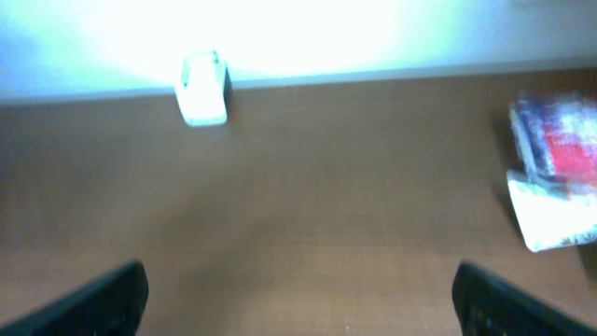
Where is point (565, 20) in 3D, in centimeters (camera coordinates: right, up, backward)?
(51.2, 27.8, -57.0)

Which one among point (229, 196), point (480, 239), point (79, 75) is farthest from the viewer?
point (79, 75)

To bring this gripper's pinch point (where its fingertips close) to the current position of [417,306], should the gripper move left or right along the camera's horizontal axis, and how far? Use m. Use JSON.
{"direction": "right", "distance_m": 0.132}

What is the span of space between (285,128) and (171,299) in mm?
333

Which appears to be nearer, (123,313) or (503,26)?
(123,313)

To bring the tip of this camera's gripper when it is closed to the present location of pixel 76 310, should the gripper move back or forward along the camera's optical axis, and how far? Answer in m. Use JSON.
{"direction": "back", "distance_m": 0.028}

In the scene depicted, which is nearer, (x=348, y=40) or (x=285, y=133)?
(x=285, y=133)

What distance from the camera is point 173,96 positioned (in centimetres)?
69.4

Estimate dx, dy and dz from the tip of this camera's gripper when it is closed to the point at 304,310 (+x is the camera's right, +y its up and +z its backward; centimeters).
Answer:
(1.0, -12.5, -24.2)

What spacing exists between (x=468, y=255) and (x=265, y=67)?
1.761 ft

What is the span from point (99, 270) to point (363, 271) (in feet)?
1.136

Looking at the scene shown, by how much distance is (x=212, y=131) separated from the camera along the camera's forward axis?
58.3 cm

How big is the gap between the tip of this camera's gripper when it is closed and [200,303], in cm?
31.0

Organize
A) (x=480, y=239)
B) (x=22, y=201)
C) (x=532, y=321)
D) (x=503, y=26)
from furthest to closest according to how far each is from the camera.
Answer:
(x=503, y=26) → (x=22, y=201) → (x=480, y=239) → (x=532, y=321)

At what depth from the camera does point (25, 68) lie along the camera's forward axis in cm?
72.0

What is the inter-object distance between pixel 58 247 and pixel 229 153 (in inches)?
11.23

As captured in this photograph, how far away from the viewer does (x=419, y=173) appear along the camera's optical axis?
45.3 cm

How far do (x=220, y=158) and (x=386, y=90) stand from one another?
355 millimetres

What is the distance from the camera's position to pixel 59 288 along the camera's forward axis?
390 mm

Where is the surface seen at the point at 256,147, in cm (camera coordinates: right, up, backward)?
(-6.9, 3.5, -53.7)

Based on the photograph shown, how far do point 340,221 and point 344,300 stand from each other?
0.104 meters

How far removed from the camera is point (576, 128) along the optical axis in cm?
38.8

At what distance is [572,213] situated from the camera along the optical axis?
1.183 feet

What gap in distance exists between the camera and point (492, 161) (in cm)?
45.2

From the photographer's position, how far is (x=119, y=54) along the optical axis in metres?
0.679

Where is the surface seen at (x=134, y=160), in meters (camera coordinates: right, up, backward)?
(-0.295, 0.012, -0.552)

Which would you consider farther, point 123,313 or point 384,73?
point 384,73
